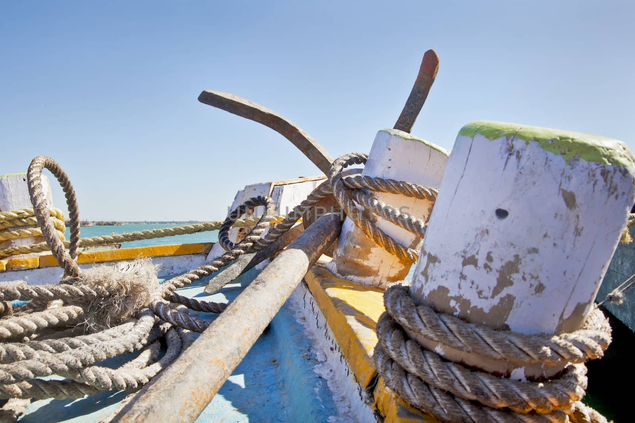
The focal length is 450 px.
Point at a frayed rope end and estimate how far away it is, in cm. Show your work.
Pixel: (122, 290)
Opposite edges: (87, 313), (158, 267)
Size in the image = sqrt((158 - 87)^2 + (313 - 267)^2) = 85 px
Physical size ≈ 15.3 cm
Distance = focal length * physical size / size in the image = 450 * 15.3 / 85 = 81.0 cm
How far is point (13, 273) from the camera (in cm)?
142.4
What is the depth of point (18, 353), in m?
0.640
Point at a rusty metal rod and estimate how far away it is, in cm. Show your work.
Pixel: (272, 123)
Opposite edges: (204, 90), (331, 159)
Size in the image = sqrt((331 - 204)^2 + (159 - 90)^2) = 145 px
Physical size ≈ 41.2 cm
Distance = focal length * physical size / size in the image = 450 * 41.2 / 145 = 127.9 cm
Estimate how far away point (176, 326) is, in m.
0.823
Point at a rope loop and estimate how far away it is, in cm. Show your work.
Pixel: (46, 217)
Opposite edges: (39, 156), (74, 276)
Size in the image = sqrt((74 - 39)^2 + (276 - 156)^2) = 125 px
Physical size ≈ 26.1 cm
Distance = focal length * physical size / size in the image = 450 * 26.1 / 125 = 94.0 cm
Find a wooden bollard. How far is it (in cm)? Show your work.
Pixel: (398, 167)
Opposite edges: (360, 282), (417, 138)
Size in the image = sqrt((417 - 360)^2 + (282 - 138)^2) = 155 px
Physical size ≈ 30.4 cm
Distance = focal length * physical size / size in the image = 450 * 30.4 / 155 = 88.3 cm
